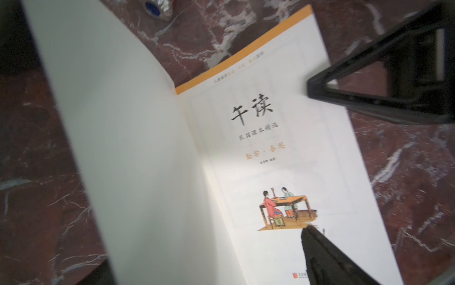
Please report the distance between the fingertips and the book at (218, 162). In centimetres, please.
Approx. 9.8 cm.
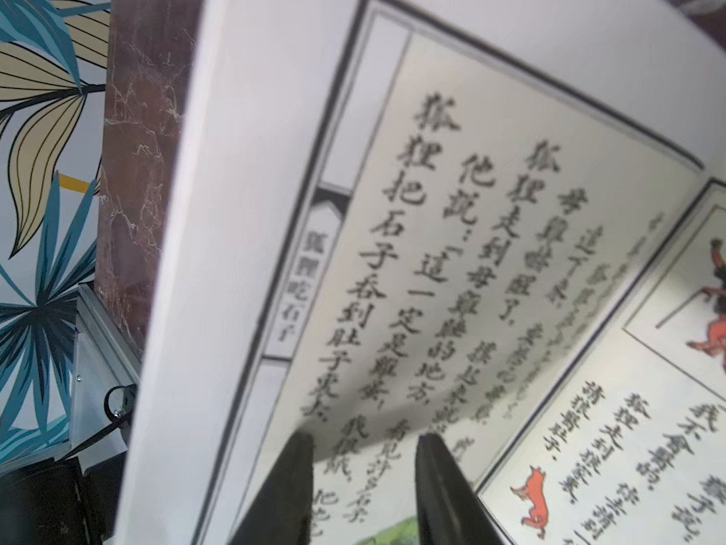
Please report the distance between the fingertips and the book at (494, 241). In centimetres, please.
Approx. 5.8 cm.
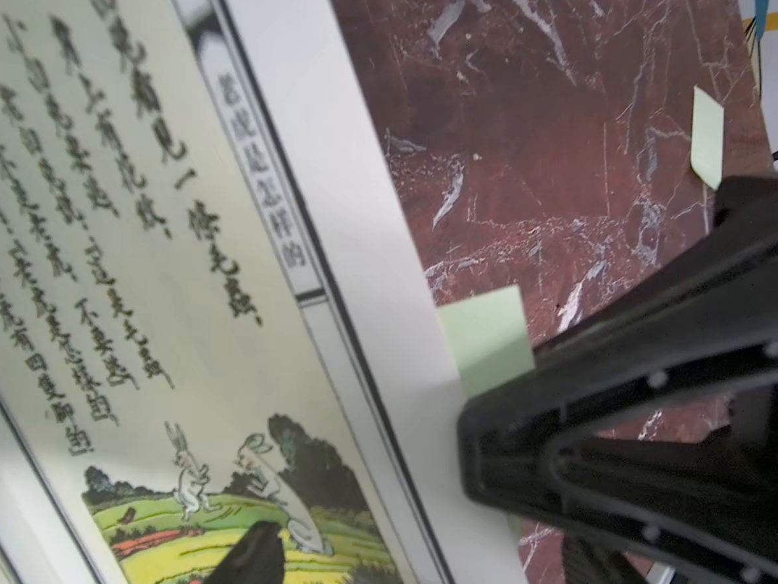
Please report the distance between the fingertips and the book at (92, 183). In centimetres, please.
Approx. 8.9 cm.
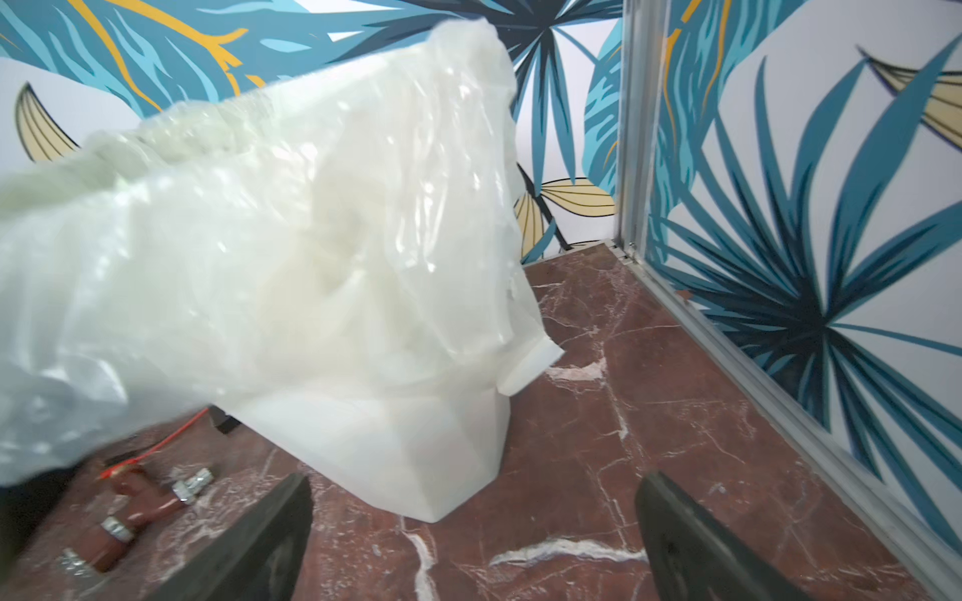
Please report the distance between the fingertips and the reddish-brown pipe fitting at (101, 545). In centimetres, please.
Approx. 42.5 cm.
